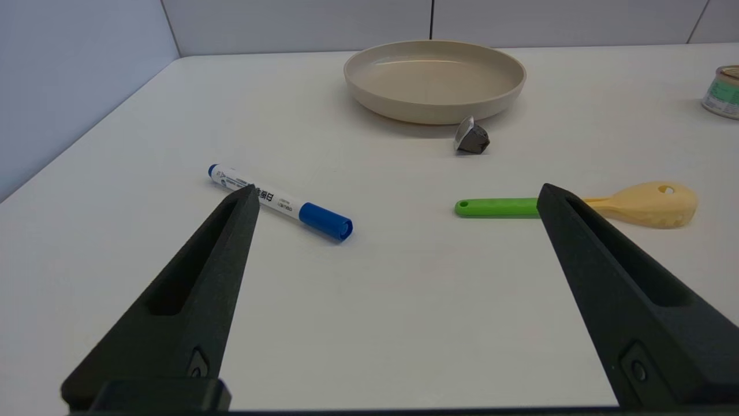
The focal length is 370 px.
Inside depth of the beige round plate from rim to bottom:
3.0 centimeters
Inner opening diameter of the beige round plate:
20.5 centimeters
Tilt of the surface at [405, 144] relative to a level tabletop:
0 deg
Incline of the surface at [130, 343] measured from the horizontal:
7 deg
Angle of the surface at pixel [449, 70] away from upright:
81 deg
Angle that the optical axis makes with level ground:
39 deg
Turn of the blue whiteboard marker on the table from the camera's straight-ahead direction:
55 deg
